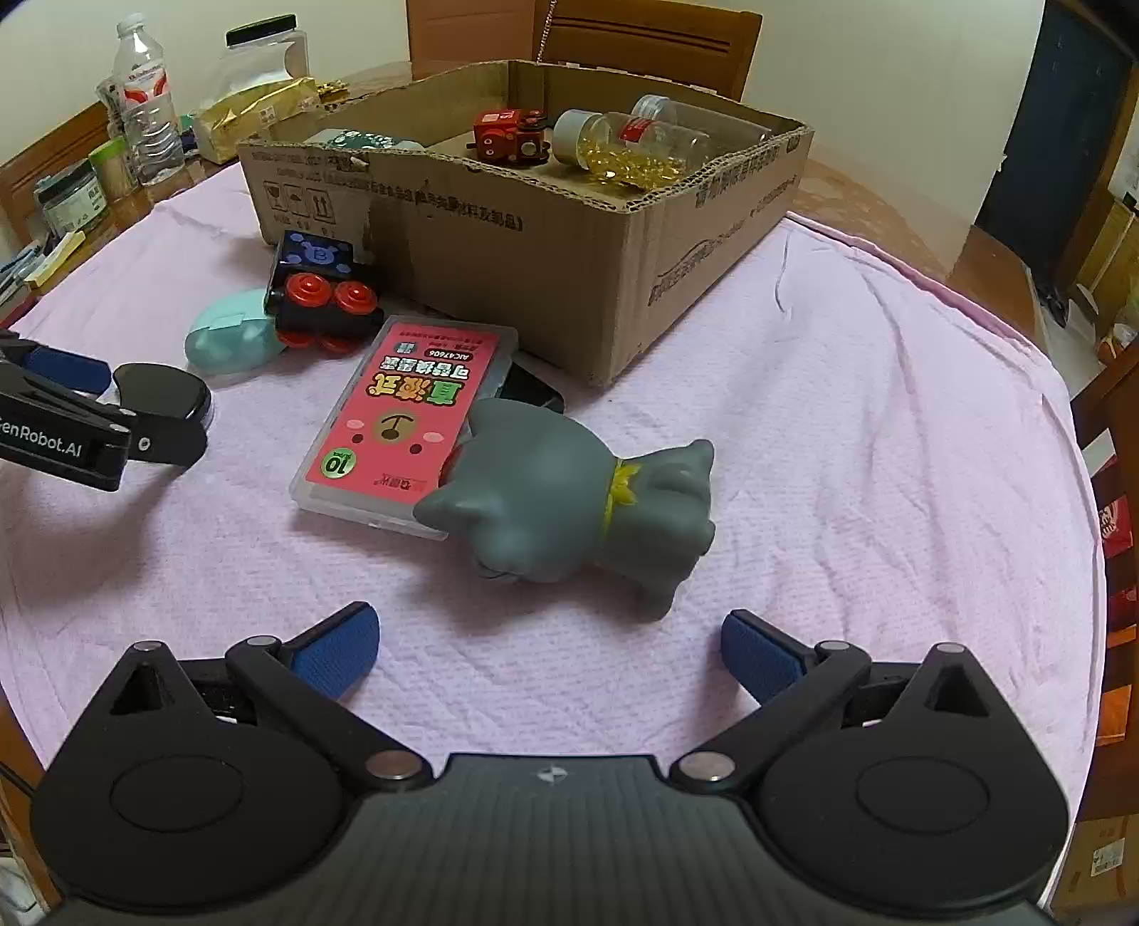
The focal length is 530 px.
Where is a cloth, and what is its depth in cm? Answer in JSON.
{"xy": [903, 490], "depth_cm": 17.5}
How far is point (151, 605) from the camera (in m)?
0.147
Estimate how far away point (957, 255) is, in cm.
32.1
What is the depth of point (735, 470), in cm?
18.1
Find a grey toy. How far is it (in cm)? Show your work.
Location: (535, 493)
Edges: (444, 474), (713, 535)
Span in the image = √((713 - 444)² + (535 - 474)²) = 276 px
Physical span ≈ 7.1 cm
Distance from the camera = focal length × physical span / span in the image = 530 × 7.1 / 276 = 13.6 cm
